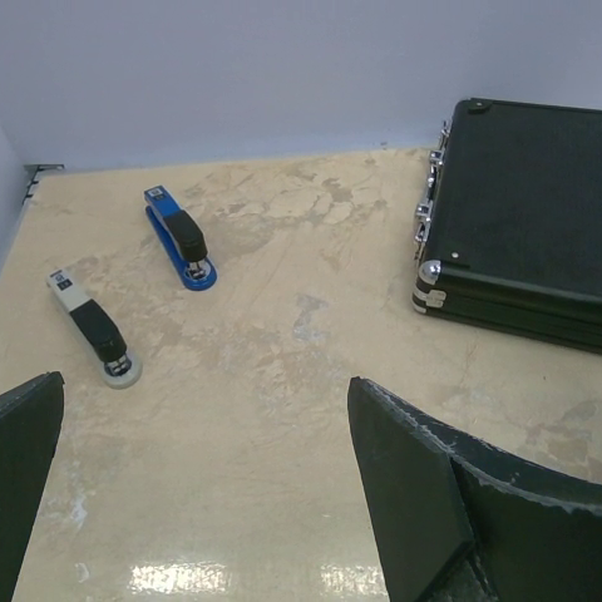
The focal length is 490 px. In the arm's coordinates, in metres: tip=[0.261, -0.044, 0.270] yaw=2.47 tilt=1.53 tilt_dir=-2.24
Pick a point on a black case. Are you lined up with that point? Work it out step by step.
Black case: pixel (521, 213)
Where the gripper would land if it went straight down: (264, 568)
Error right in the picture ~ 0.257 m
Error up in the picture ~ 0.272 m
Picture right, in the arm's axes = (cos(yaw), sin(yaw)) = (cos(2.47), sin(2.47)) = (-0.783, 0.622)
Picture up, in the arm's axes = (-sin(yaw), cos(yaw)) = (-0.622, -0.783)
Move = error right * picture right + error up * picture up = 0.257 * (-0.783, 0.622) + 0.272 * (-0.622, -0.783) = (-0.370, -0.053) m
Target = tip + move = (0.261, -0.044) + (-0.370, -0.053) = (-0.109, -0.097) m
Distance to move = sqrt((-0.370)**2 + (-0.053)**2) = 0.374 m
Lined up (within 0.02 m)? 0.374 >= 0.02, so no
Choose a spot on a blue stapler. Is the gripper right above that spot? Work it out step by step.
Blue stapler: pixel (181, 237)
Where the gripper would land if it went straight down: (264, 568)
Error right in the picture ~ -0.063 m
Error up in the picture ~ 0.283 m
Picture right, in the arm's axes = (cos(yaw), sin(yaw)) = (cos(2.47), sin(2.47)) = (-0.783, 0.622)
Picture up, in the arm's axes = (-sin(yaw), cos(yaw)) = (-0.622, -0.783)
Move = error right * picture right + error up * picture up = -0.063 * (-0.783, 0.622) + 0.283 * (-0.622, -0.783) = (-0.127, -0.261) m
Target = tip + move = (0.261, -0.044) + (-0.127, -0.261) = (0.134, -0.305) m
Distance to move = sqrt((-0.127)**2 + (-0.261)**2) = 0.290 m
Lined up (within 0.02 m)? 0.290 >= 0.02, so no
